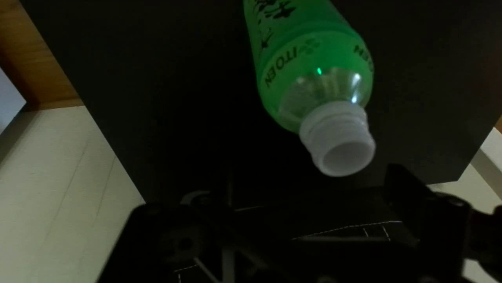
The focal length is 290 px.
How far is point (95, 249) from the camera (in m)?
0.522
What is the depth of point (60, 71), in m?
0.772
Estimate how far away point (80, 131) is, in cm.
75.5
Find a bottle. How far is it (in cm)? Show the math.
Position in the image: (311, 54)
Endpoints: (260, 94), (372, 73)
Span in pixels = √((372 - 260)² + (94 - 73)²) = 114 px
Physical span ≈ 6.5 cm
Distance from the camera = focal length · physical span / span in pixels = 290 · 6.5 / 114 = 16.5 cm
